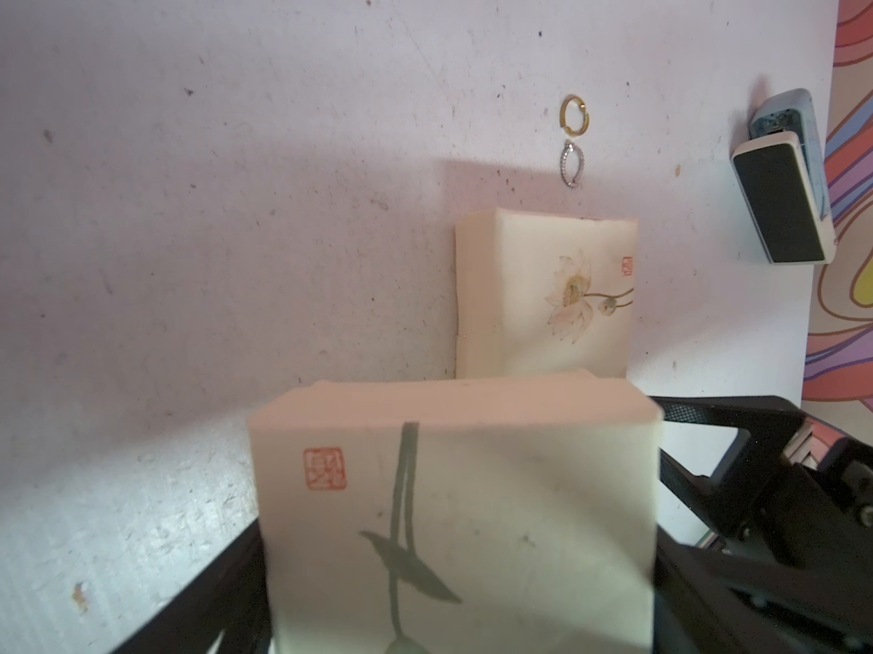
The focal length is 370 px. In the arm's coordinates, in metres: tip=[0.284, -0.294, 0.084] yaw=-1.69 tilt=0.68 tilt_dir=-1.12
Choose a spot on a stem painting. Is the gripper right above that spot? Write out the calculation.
Stem painting: pixel (400, 554)
Spot straight below the gripper: (449, 529)
Gap right in the image ≈ -0.019 m
Gap up in the image ≈ 0.010 m, after correcting for the viewing angle (in raw pixels, the point is below the landing spot)
Image right, in the arm's axes = (cos(yaw), sin(yaw)) = (cos(-1.69), sin(-1.69)) = (-0.119, -0.993)
Image up, in the arm's axes = (-sin(yaw), cos(yaw)) = (0.993, -0.119)
Move = gap right × image right + gap up × image up = -0.019 × (-0.119, -0.993) + 0.010 × (0.993, -0.119) = (0.012, 0.018) m
Target = tip + move = (0.284, -0.294) + (0.012, 0.018) = (0.296, -0.276) m
Distance to move = √(0.012² + 0.018²) = 0.022 m
Lined up (within 0.02 m)? 0.022 ≥ 0.02, so no
